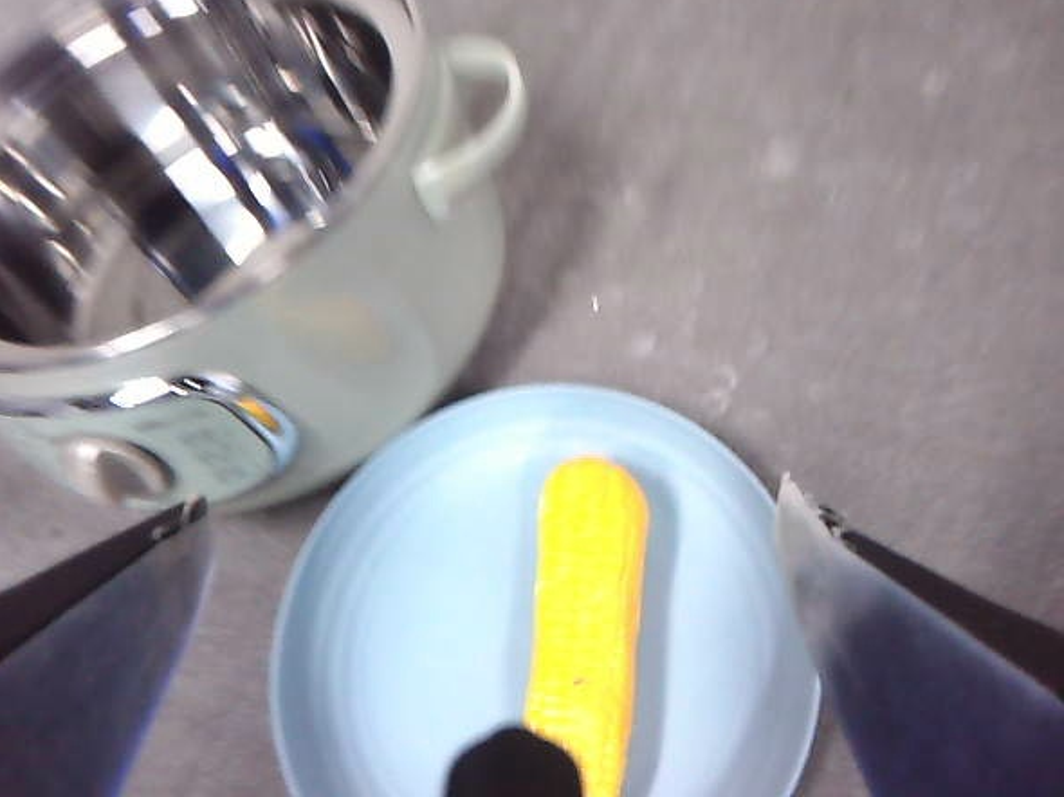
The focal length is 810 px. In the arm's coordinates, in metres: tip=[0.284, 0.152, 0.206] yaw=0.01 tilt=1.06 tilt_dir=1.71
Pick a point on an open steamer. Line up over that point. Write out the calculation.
Open steamer: pixel (363, 329)
Going straight down, the gripper lands at: (611, 758)
Error right in the picture ~ -0.075 m
Error up in the picture ~ 0.139 m
Picture right, in the arm's axes = (cos(yaw), sin(yaw)) = (cos(0.01), sin(0.01)) = (1.000, 0.010)
Picture up, in the arm's axes = (-sin(yaw), cos(yaw)) = (-0.010, 1.000)
Move = error right * picture right + error up * picture up = -0.075 * (1.000, 0.010) + 0.139 * (-0.010, 1.000) = (-0.076, 0.138) m
Goal = tip + move = (0.284, 0.152) + (-0.076, 0.138) = (0.208, 0.290) m
Length of the move = sqrt((-0.076)**2 + 0.138**2) = 0.158 m
Lined up before the move (within 0.02 m)? 0.158 >= 0.02, so no
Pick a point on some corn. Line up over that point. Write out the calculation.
Corn: pixel (588, 610)
Going straight down, the gripper lands at: (611, 758)
Error right in the picture ~ -0.003 m
Error up in the picture ~ 0.044 m
Picture right, in the arm's axes = (cos(yaw), sin(yaw)) = (cos(0.01), sin(0.01)) = (1.000, 0.010)
Picture up, in the arm's axes = (-sin(yaw), cos(yaw)) = (-0.010, 1.000)
Move = error right * picture right + error up * picture up = -0.003 * (1.000, 0.010) + 0.044 * (-0.010, 1.000) = (-0.003, 0.044) m
Goal = tip + move = (0.284, 0.152) + (-0.003, 0.044) = (0.281, 0.196) m
Length of the move = sqrt((-0.003)**2 + 0.044**2) = 0.044 m
Lined up before the move (within 0.02 m)? 0.044 >= 0.02, so no
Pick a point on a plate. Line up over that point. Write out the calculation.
Plate: pixel (381, 653)
Going straight down, the gripper lands at: (611, 758)
Error right in the picture ~ -0.090 m
Error up in the picture ~ 0.049 m
Picture right, in the arm's axes = (cos(yaw), sin(yaw)) = (cos(0.01), sin(0.01)) = (1.000, 0.010)
Picture up, in the arm's axes = (-sin(yaw), cos(yaw)) = (-0.010, 1.000)
Move = error right * picture right + error up * picture up = -0.090 * (1.000, 0.010) + 0.049 * (-0.010, 1.000) = (-0.090, 0.048) m
Goal = tip + move = (0.284, 0.152) + (-0.090, 0.048) = (0.194, 0.200) m
Length of the move = sqrt((-0.090)**2 + 0.048**2) = 0.102 m
Lined up before the move (within 0.02 m)? 0.102 >= 0.02, so no
